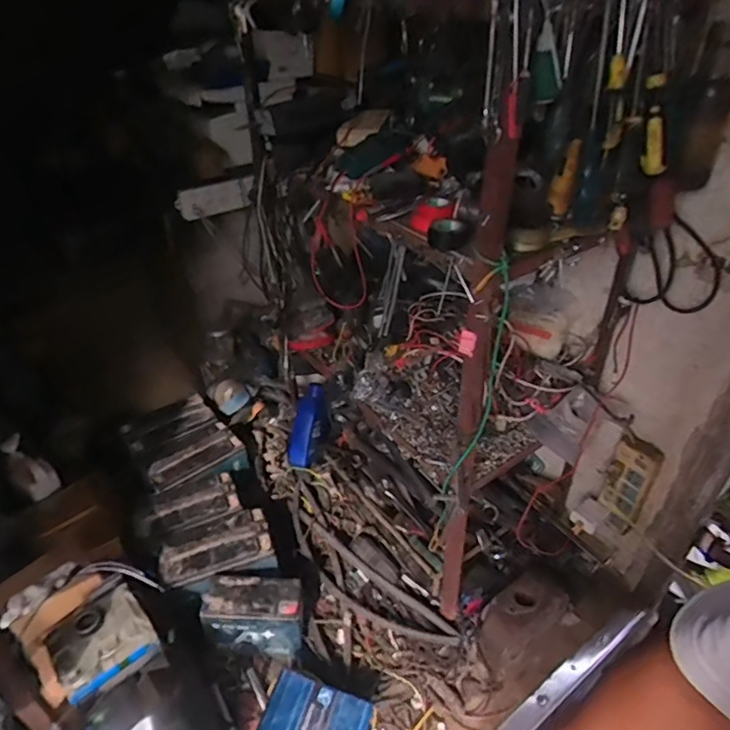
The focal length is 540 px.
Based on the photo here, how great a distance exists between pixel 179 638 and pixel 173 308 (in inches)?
37.76

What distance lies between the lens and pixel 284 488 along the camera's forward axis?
4.365ft

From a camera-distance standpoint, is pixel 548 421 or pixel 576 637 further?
pixel 576 637

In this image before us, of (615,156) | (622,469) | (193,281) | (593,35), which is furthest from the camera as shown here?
(193,281)

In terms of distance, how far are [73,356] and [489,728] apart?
1663 millimetres

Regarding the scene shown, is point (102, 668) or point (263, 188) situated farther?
point (263, 188)

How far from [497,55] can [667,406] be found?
2.210 ft

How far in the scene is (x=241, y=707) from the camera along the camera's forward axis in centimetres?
99.5

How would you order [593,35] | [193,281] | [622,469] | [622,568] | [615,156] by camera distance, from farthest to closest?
[193,281]
[622,568]
[622,469]
[615,156]
[593,35]

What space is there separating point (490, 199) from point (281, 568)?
0.879 m

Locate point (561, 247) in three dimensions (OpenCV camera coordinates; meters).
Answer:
(0.264, -0.158, 0.729)

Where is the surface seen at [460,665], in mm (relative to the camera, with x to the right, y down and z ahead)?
(187, 586, 1060)

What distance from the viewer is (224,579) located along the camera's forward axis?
101.3cm

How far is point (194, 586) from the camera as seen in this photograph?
1.027 meters

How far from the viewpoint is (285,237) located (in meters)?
1.068

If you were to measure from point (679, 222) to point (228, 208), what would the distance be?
3.515 feet

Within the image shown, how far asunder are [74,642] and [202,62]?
1294 millimetres

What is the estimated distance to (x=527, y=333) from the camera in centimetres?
100.3

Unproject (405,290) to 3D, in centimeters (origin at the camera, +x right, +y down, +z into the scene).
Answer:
(8.1, -14.9, 109.5)

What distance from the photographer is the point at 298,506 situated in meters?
1.274

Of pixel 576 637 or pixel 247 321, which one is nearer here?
pixel 576 637

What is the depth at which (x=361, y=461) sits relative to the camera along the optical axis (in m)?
1.341

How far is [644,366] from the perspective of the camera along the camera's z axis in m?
0.923
